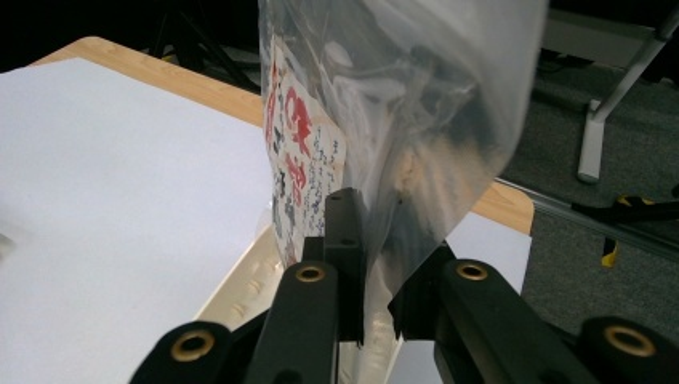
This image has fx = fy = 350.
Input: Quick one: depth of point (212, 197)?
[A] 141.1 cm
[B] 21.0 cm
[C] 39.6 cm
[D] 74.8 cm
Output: [C] 39.6 cm
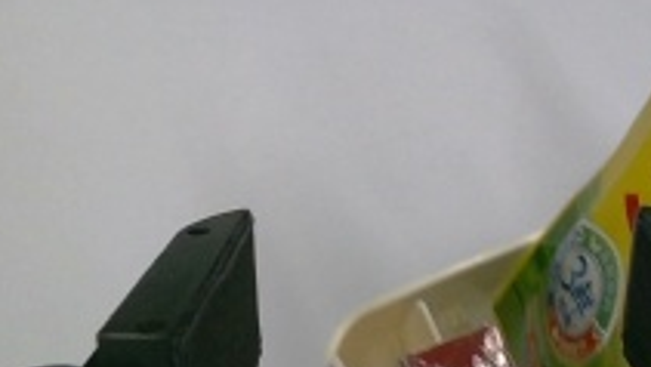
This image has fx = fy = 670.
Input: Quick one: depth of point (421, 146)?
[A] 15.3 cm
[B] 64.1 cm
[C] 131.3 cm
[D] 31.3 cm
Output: [D] 31.3 cm
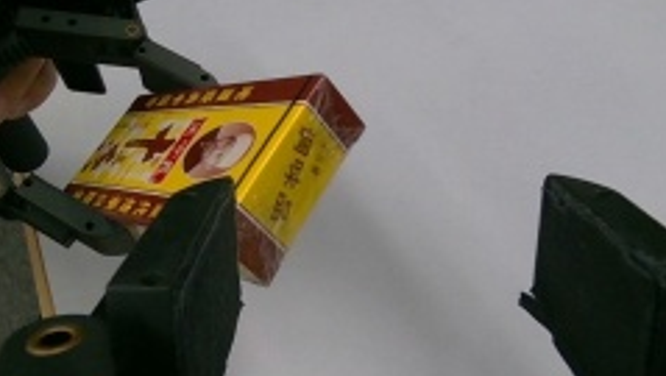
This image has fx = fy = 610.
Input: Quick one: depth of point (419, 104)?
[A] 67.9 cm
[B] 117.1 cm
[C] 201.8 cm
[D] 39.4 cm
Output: [D] 39.4 cm
